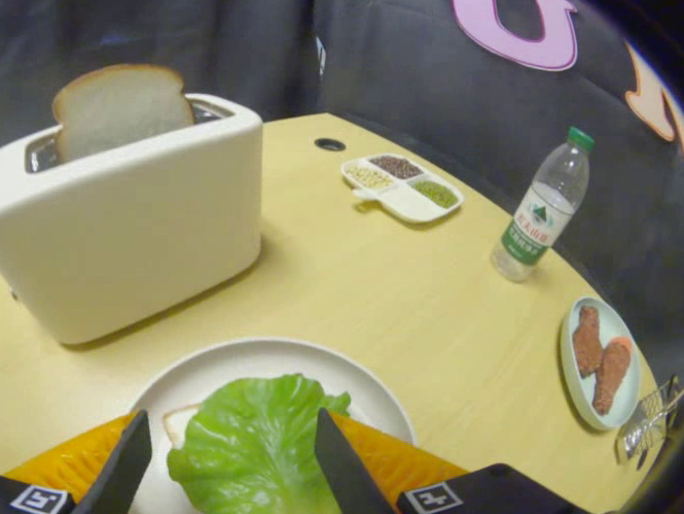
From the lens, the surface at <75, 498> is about 0.044 m away.
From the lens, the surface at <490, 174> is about 0.611 m away.
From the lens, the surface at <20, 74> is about 0.306 m away.
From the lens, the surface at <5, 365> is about 0.165 m away.
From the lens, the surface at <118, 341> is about 0.223 m away.
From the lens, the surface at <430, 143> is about 0.664 m away.
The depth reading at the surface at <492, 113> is 0.536 m.
